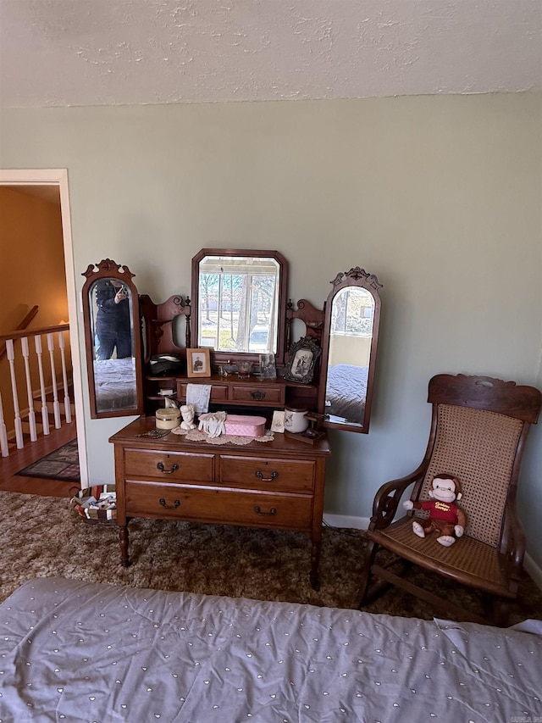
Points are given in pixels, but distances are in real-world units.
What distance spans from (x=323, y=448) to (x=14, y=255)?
4115mm

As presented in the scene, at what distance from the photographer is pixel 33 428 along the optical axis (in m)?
3.62

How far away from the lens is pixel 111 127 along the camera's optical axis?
7.45 feet

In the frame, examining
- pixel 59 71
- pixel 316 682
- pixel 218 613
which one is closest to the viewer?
pixel 316 682

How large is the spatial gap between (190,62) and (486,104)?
1.51m

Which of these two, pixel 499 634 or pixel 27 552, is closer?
pixel 499 634

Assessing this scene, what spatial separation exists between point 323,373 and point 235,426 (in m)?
0.55

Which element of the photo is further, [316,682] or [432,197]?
[432,197]

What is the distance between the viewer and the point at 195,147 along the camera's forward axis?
2.23 meters

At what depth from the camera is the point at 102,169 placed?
7.61ft

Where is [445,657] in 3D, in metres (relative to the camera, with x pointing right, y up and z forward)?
(0.43, -0.73, 0.95)

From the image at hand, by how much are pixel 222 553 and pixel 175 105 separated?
8.48ft

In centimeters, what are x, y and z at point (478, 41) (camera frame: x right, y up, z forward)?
(84, 130, 156)

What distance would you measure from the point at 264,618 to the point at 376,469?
152 cm

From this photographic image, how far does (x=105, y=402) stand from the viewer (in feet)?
7.18

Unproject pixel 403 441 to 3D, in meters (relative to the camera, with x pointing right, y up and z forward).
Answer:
(0.82, -0.49, 2.37)

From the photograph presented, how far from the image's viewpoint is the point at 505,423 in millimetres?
1914

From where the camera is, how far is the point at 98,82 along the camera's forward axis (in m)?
1.98

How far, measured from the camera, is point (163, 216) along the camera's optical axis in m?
2.32

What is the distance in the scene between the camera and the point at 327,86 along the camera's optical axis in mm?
1946

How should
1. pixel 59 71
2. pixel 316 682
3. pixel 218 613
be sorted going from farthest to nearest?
pixel 59 71 > pixel 218 613 > pixel 316 682

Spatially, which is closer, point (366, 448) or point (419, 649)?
point (419, 649)

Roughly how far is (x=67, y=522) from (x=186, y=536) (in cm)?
80
